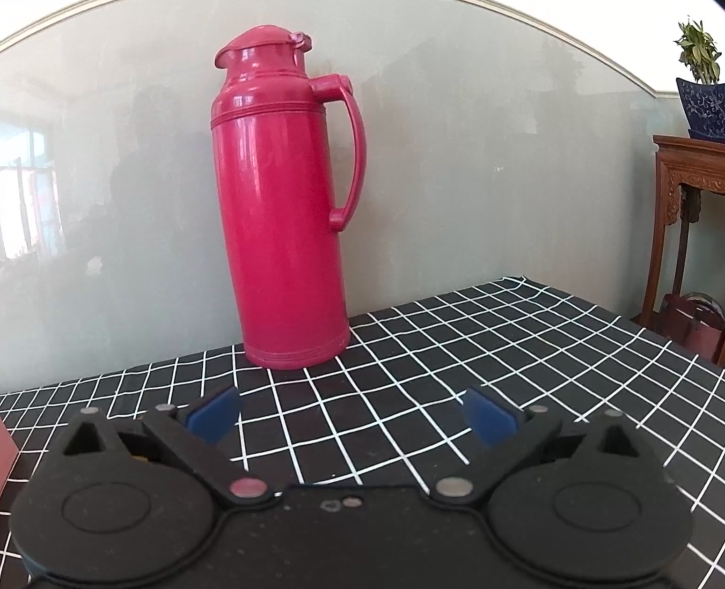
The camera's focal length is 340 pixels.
Q: Can you tell if the spot at [167, 110] is closer to the camera than the spot at [280, 100]?
A: No.
Q: How far would I have to move to get from the spot at [283, 397] to the spot at [541, 534] in a straight line? Reply in plain English.
A: The 3D distance between the spot at [283, 397] and the spot at [541, 534] comes to 12.3in.
Q: Can you estimate how far the spot at [350, 371] is from the spot at [167, 110]? Reply in plain English.
A: As the crow flies, the spot at [167, 110] to the spot at [350, 371] is 15.7in.
Q: How much extra depth does the spot at [350, 371] have over the spot at [633, 406]? Reply in plain English.
A: Seen from the camera, the spot at [350, 371] lies further off than the spot at [633, 406] by about 4.9in.
Q: Work out whether the spot at [224, 202] or the spot at [541, 534] is the more distant one. Reply in plain English.
A: In this photo, of the spot at [224, 202] and the spot at [541, 534], the more distant one is the spot at [224, 202].
